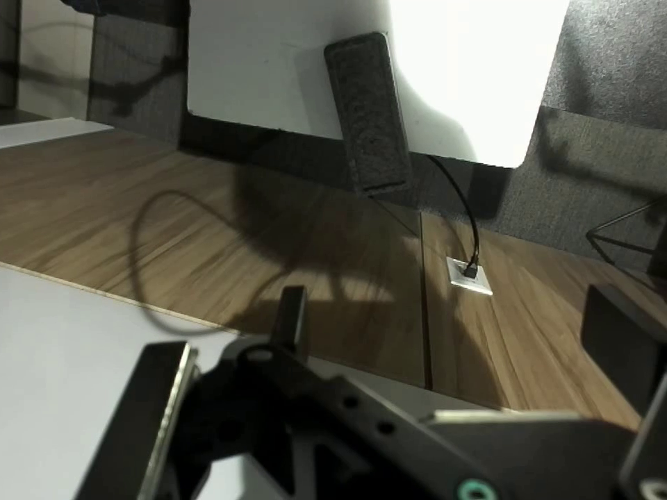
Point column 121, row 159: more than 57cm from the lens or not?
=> yes
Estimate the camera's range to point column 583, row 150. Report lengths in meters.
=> Depth: 1.398m.
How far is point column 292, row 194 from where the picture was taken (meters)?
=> 1.302m from the camera.
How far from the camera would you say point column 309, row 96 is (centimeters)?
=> Around 43.9cm.
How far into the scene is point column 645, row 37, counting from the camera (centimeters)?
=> I'd estimate 43.8cm.
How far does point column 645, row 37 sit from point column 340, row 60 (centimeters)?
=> ~27.5cm
